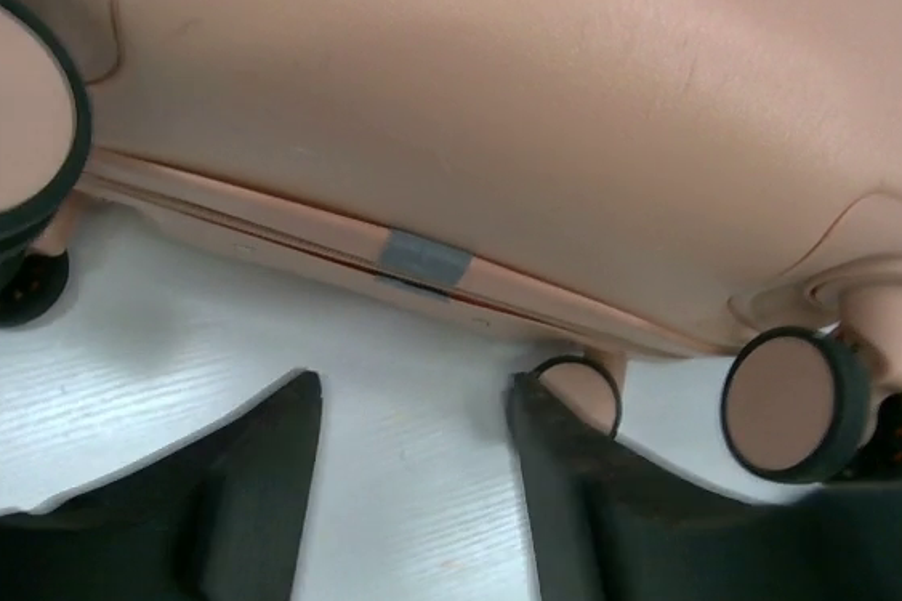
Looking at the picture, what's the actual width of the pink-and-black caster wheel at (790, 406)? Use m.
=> 0.048 m.
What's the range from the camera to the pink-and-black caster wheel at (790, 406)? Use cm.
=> 20.7 cm.
